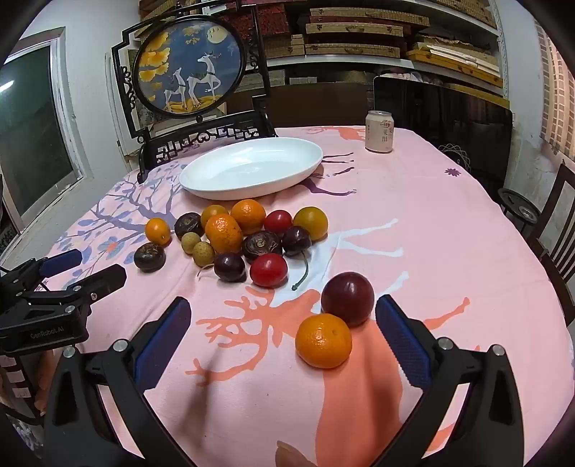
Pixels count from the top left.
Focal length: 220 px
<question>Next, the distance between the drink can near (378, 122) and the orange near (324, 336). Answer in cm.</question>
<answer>43.9 centimetres.</answer>
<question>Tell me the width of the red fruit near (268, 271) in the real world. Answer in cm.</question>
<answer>3.3 centimetres.</answer>
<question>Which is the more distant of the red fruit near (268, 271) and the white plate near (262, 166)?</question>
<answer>The white plate.</answer>
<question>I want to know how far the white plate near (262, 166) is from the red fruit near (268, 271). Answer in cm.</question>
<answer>28.5 centimetres.</answer>
